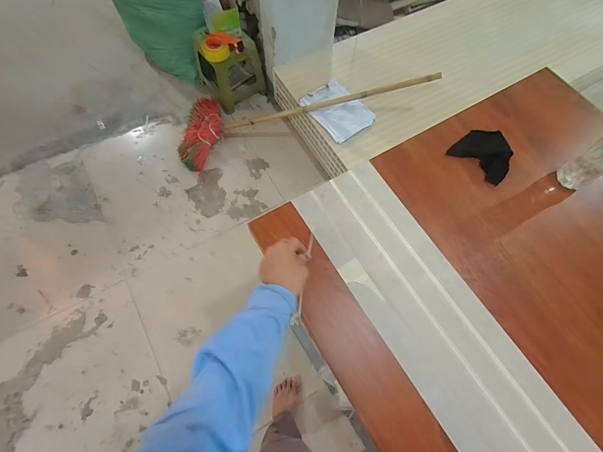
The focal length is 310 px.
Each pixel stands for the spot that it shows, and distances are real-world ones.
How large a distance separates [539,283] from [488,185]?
0.708 ft

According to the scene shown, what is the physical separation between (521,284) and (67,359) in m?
1.57

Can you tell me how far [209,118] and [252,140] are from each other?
0.811 ft

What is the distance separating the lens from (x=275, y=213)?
0.61 metres

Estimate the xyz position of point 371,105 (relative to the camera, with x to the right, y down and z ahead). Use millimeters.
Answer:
(340, -584, 1493)

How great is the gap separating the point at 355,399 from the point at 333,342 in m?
0.09

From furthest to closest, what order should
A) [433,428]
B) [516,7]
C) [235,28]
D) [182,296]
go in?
[516,7] > [235,28] > [182,296] > [433,428]

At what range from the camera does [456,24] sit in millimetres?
1697

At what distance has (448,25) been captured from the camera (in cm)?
170.6

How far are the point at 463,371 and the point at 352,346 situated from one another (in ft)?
0.63

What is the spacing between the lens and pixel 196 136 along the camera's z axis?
158.3 cm

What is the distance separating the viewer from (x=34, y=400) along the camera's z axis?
116.6cm

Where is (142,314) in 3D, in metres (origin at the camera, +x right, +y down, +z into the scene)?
(-0.683, 0.381, 1.320)

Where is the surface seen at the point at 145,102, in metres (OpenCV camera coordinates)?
(-0.890, -0.709, 1.759)

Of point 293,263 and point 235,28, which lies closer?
point 293,263

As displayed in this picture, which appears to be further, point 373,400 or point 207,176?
point 207,176

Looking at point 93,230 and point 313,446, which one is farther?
point 93,230

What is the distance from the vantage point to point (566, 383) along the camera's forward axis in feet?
1.67

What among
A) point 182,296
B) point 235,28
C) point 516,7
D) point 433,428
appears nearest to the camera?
point 433,428

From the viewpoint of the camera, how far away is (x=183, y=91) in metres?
1.76

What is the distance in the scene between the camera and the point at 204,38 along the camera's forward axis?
5.075 feet

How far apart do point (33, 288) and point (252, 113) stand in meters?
1.33

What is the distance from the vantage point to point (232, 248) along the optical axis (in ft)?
4.77
